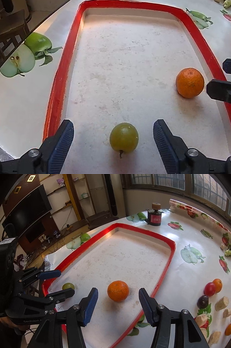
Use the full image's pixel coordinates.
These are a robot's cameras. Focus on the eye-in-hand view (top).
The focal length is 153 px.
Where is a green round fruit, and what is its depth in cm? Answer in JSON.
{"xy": [124, 137], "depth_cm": 12.0}
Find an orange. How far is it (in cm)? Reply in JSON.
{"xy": [189, 83], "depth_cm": 15.6}
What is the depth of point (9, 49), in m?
1.261
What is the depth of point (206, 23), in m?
0.298
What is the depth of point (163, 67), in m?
0.202
